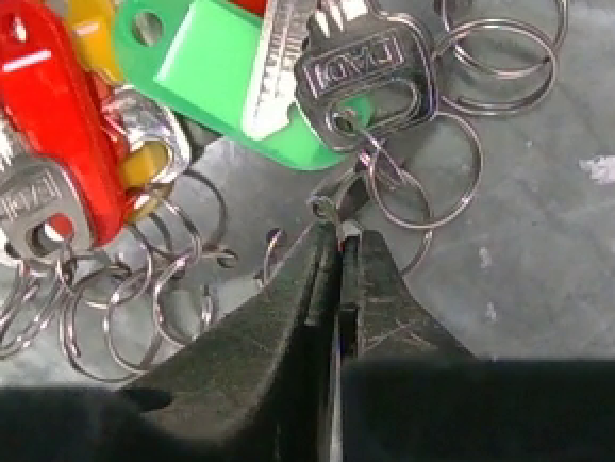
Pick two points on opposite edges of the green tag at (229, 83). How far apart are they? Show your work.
True span: about 2.1 cm
Edge pixels: (208, 126), (261, 24)
Apparent span = sqrt((261 - 208)^2 + (126 - 24)^2) = 115 px
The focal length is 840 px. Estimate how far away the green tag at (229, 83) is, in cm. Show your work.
Depth = focal length * true span / apparent span = 840 * 2.1 / 115 = 15.3 cm
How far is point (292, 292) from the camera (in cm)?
11.2
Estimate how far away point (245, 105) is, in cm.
15.0
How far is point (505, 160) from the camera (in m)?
0.161
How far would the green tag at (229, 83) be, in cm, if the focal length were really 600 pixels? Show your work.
Depth = focal length * true span / apparent span = 600 * 2.1 / 115 = 11.0 cm
